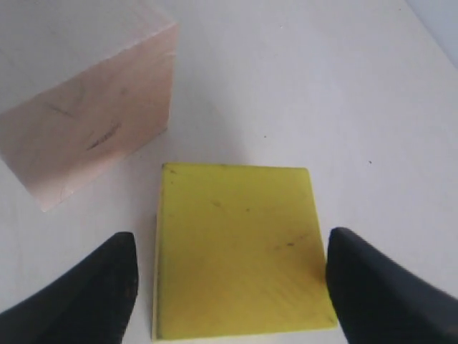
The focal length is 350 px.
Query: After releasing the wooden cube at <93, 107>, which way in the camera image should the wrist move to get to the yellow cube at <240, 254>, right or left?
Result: right
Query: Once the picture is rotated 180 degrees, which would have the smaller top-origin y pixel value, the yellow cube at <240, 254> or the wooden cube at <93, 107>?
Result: the yellow cube
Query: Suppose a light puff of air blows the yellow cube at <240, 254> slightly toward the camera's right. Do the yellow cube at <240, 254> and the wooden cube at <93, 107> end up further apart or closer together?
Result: further apart
